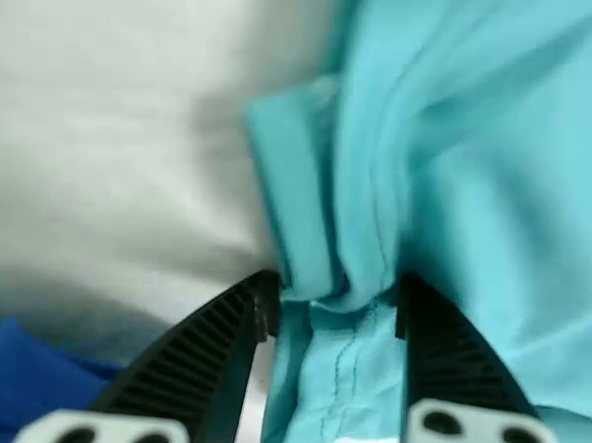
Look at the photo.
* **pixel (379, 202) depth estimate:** 11 cm
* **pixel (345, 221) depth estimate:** 11 cm
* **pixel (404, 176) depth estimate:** 11 cm
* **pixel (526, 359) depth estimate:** 13 cm
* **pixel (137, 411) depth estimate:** 8 cm
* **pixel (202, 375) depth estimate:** 9 cm
